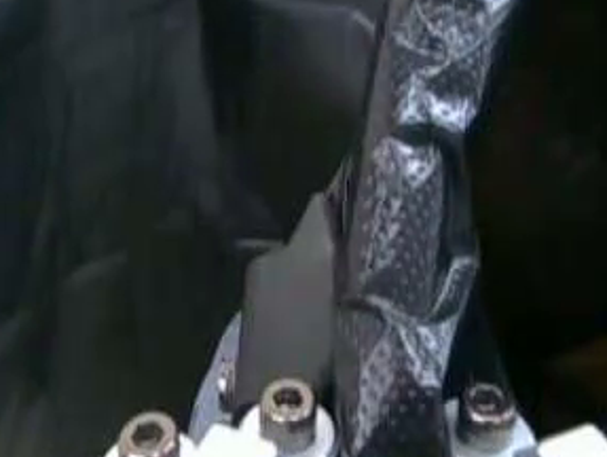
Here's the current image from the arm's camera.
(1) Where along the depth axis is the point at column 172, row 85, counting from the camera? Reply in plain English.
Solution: Looks like 39.4 cm.
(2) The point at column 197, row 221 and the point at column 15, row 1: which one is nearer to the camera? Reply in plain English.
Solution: The point at column 15, row 1 is nearer the lens.
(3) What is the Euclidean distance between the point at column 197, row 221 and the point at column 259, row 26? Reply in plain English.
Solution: roughly 9.5 cm
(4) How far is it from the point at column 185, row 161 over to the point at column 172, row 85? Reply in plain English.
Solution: Estimated: 3.5 cm.
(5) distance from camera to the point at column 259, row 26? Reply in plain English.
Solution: The camera is 39.5 cm from the point at column 259, row 26.
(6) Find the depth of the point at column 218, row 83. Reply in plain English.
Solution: Around 40.8 cm.
